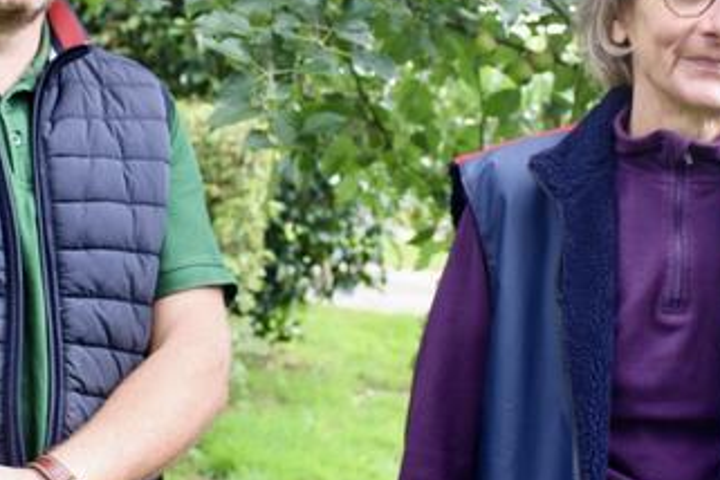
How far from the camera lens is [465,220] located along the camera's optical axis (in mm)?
2060

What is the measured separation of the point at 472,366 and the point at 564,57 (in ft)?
3.67

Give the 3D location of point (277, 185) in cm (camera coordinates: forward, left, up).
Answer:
(716, 32, 21)

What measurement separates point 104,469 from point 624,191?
635 millimetres

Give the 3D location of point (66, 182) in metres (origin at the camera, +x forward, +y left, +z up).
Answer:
(2.03, 0.33, 0.06)

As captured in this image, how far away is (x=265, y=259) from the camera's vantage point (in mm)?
7447

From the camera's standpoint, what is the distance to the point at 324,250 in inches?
311

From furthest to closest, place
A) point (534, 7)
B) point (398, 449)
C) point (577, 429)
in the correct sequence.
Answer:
1. point (398, 449)
2. point (534, 7)
3. point (577, 429)

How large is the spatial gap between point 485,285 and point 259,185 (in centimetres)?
486

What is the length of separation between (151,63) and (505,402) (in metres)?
6.38

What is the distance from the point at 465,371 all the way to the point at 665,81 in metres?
0.38

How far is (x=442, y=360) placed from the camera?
2031mm

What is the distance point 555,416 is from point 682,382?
0.14 metres

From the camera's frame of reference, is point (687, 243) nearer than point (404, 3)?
Yes

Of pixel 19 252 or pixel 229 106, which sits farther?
pixel 229 106

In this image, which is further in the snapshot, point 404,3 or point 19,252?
point 404,3

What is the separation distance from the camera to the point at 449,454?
2.04 m

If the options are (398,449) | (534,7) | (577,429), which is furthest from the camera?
(398,449)

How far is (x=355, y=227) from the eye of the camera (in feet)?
27.0

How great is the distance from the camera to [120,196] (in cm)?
207

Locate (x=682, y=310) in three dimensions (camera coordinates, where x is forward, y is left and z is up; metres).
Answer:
(1.98, -0.34, -0.07)

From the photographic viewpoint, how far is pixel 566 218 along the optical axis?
6.56 feet

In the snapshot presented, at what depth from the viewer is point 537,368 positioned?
2008 millimetres
